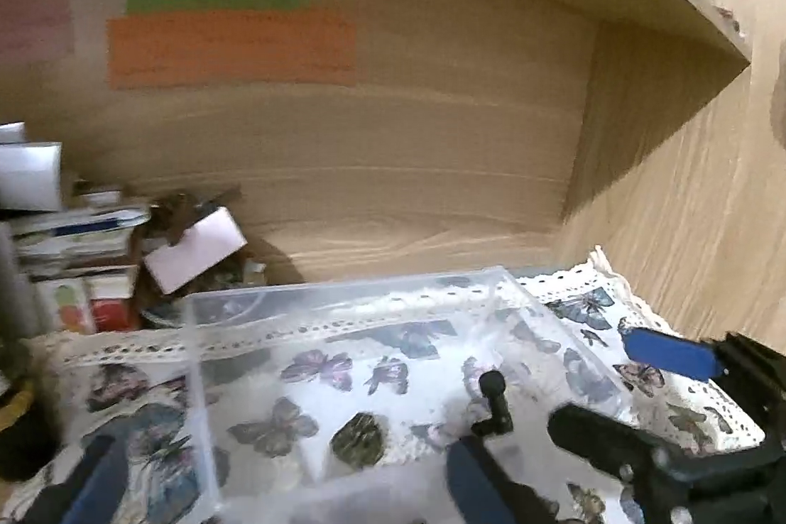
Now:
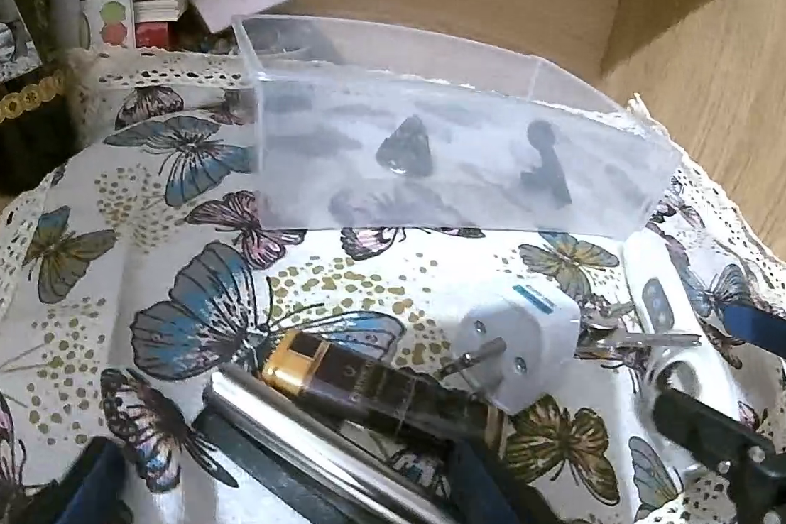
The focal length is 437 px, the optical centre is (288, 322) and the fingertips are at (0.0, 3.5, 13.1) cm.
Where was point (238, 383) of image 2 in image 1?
out of view
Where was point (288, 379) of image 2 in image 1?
out of view
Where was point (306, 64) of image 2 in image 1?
[256, 325]
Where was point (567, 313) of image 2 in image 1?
out of view
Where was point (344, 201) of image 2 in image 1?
[300, 517]
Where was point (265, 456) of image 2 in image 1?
out of view
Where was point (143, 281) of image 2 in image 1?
out of view
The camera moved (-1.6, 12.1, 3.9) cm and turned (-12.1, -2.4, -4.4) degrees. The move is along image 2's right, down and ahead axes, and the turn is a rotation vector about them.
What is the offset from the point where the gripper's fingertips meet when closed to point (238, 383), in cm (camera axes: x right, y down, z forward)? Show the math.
Same point in image 1: out of view, so can't triangulate
Depth ≈ 12.4 cm
Right of the camera = (x − centre x) × depth ÷ focal length = (238 − 288) × 12.4 ÷ 437 = -1.4 cm
Down from the camera = (y − centre y) × depth ÷ focal length = (383 − 322) × 12.4 ÷ 437 = 1.7 cm
Offset = (right, down, depth) − fingertips = (-1.4, 1.7, 12.4) − (0.0, 3.5, 13.1) = (-1.4, -1.8, -0.7) cm
Would closing now pinch that exact spot? no
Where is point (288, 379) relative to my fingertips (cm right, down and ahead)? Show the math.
Same point in image 1: out of view, so can't triangulate
Depth ≈ 13.1 cm
Right of the camera = (x − centre x) × depth ÷ focal length = (288 − 288) × 13.1 ÷ 437 = 0.0 cm
Down from the camera = (y − centre y) × depth ÷ focal length = (379 − 322) × 13.1 ÷ 437 = 1.7 cm
Offset = (right, down, depth) − fingertips = (0.0, 1.7, 13.1) − (0.0, 3.5, 13.1) = (0.0, -1.8, 0.0) cm
Would closing now pinch that exact spot? maybe
